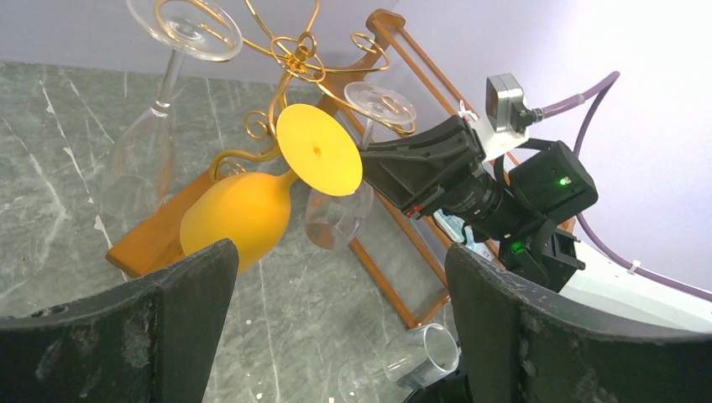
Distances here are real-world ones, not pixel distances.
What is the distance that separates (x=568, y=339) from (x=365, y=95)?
30.7 centimetres

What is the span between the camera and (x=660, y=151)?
1.979 ft

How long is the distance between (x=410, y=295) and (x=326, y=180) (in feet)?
1.71

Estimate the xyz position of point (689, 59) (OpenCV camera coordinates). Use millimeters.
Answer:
(526, -227, 565)

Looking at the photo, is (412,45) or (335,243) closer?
(335,243)

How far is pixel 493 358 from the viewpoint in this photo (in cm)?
9.7

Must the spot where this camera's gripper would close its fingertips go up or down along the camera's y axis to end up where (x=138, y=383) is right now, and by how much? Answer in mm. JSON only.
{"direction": "down", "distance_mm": 24}

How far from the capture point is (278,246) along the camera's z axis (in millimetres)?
602

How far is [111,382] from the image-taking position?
2.85 inches

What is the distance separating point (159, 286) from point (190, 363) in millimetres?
30

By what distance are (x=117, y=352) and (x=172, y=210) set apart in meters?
0.48

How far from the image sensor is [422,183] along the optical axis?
359mm

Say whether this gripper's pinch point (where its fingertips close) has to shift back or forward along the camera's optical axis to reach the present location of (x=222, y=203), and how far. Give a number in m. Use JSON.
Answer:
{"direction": "forward", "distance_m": 0.149}

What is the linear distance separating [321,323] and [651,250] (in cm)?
59.2

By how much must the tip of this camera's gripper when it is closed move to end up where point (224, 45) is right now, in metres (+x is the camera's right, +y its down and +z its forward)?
(-0.081, -0.123, 0.091)

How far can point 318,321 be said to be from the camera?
564 millimetres

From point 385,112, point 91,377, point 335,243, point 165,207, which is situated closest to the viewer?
point 91,377

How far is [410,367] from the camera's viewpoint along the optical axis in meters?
0.45

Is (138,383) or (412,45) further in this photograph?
(412,45)

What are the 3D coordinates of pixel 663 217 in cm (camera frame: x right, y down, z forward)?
(53.1, 2.4, 61.6)

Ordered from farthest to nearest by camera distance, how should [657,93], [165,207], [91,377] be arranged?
[657,93], [165,207], [91,377]

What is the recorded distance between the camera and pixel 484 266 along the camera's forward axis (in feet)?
0.36

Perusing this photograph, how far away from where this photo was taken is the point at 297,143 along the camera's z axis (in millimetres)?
246

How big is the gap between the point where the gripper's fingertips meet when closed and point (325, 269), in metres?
0.50

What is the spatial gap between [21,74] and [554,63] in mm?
867

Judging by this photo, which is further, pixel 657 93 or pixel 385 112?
pixel 657 93

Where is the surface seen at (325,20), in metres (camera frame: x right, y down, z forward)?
(-0.064, -0.396, 0.779)
